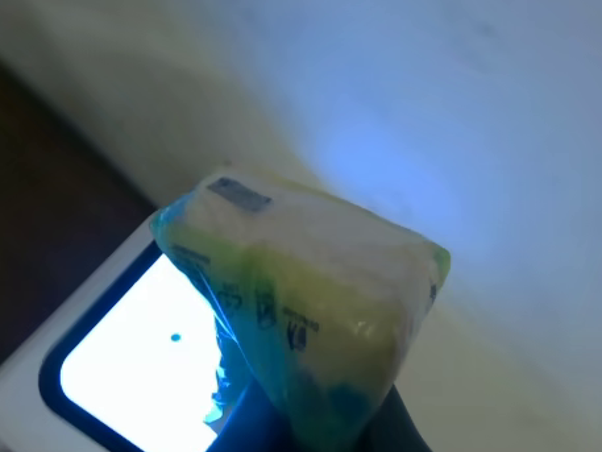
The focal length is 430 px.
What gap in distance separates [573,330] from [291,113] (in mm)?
164

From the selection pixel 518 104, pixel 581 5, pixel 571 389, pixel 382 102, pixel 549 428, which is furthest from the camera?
pixel 549 428

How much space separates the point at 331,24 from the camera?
0.517 ft

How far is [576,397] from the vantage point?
8.69 inches

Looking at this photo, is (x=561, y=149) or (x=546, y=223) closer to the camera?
(x=561, y=149)

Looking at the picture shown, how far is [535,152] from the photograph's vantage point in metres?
0.154

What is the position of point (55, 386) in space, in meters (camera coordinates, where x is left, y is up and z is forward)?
(0.085, -0.056, 0.151)

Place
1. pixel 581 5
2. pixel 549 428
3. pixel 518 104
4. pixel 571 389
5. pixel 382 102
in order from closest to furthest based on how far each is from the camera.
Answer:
pixel 581 5
pixel 518 104
pixel 382 102
pixel 571 389
pixel 549 428

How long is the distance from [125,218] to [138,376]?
119mm

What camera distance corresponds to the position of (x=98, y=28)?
8.20 inches

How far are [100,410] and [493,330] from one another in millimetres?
182

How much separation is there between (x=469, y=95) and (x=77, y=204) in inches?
8.36

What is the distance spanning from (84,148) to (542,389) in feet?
0.974

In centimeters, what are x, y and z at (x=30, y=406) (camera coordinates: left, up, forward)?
(9.1, -6.1, 14.6)

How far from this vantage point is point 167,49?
198 mm

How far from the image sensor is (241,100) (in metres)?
0.198

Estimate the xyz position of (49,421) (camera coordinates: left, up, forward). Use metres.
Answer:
(0.085, -0.066, 0.147)

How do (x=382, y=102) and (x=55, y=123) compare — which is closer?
(x=382, y=102)

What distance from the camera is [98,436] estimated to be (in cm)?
15.1

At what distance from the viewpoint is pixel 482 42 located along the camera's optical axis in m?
0.139

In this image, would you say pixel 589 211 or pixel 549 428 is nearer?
pixel 589 211

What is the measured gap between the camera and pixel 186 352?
6.94 inches

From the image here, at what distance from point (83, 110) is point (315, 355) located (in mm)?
241
